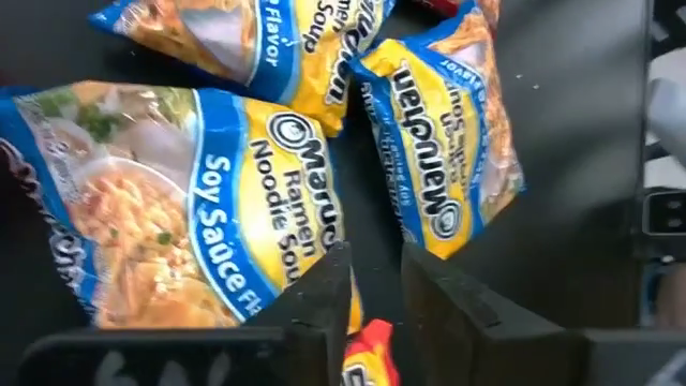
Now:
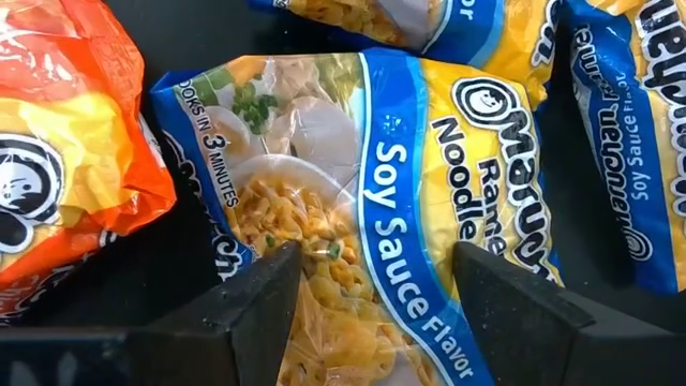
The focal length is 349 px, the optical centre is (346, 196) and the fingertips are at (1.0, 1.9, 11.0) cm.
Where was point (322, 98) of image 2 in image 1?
[160, 120]
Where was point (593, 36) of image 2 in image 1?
[372, 88]
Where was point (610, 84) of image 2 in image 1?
[381, 122]
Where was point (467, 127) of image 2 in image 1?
[276, 147]
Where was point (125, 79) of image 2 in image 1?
out of view
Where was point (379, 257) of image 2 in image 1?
[203, 242]
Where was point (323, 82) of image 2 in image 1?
[161, 108]
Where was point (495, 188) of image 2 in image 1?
[298, 191]
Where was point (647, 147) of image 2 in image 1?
[405, 167]
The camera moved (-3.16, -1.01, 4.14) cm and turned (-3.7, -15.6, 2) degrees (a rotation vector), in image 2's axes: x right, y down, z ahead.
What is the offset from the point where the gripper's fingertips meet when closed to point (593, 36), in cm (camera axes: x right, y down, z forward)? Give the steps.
Same point in image 1: (372, 88)
Lens distortion: small
Corrected for the turn = (372, 88) rotated by (3.7, 15.6, -2) degrees = (469, 53)
Parallax in x = 469 − 593 = -124 px
Pixels from centre = 469 − 346 = 123 px
Depth = (focal length × move right − pixels from centre × move ahead) / parallax = (349 × (-3.16) − 123 × 4.14) / (-124) = (-1102.84 − 509.22) / (-124) = -1612.06 / (-124) = 13.0 cm
Right of the camera ≈ 9.4 cm
Down from the camera ≈ -6.0 cm
From the fingertips = (right, down, depth) − fingertips = (9.4, -6.0, 13.0) − (1.0, 1.9, 11.0) = (8.4, -7.9, 2.0) cm
Is that point where the fingertips would close? no
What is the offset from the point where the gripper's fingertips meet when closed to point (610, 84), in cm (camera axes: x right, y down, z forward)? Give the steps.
Same point in image 1: (381, 122)
Lens distortion: small
Corrected for the turn = (381, 122) rotated by (3.7, 15.6, -2) degrees = (480, 89)
Parallax in x = 480 − 610 = -130 px
Pixels from centre = 480 − 346 = 134 px
Depth = (focal length × move right − pixels from centre × move ahead) / parallax = (349 × (-3.16) − 134 × 4.14) / (-130) = (-1102.84 − 554.76) / (-130) = -1657.6 / (-130) = 12.8 cm
Right of the camera ≈ 9.9 cm
Down from the camera ≈ -4.2 cm
From the fingertips = (right, down, depth) − fingertips = (9.9, -4.2, 12.8) − (1.0, 1.9, 11.0) = (8.9, -6.1, 1.8) cm
Is that point where the fingertips would close? no
